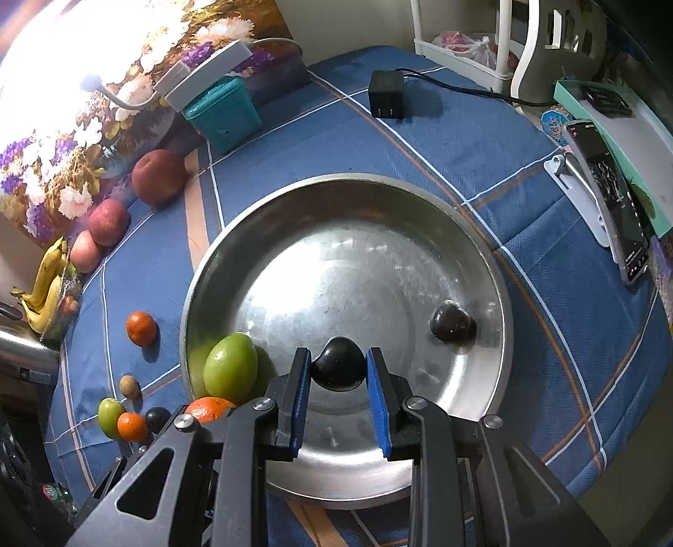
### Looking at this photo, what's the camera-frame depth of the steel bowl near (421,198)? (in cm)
16.6

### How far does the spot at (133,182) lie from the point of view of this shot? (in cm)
24.0

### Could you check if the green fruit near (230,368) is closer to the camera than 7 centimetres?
no

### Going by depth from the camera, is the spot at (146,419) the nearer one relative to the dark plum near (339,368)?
no

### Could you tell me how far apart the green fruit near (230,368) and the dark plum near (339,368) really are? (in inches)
3.4

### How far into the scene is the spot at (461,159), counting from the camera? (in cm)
20.7

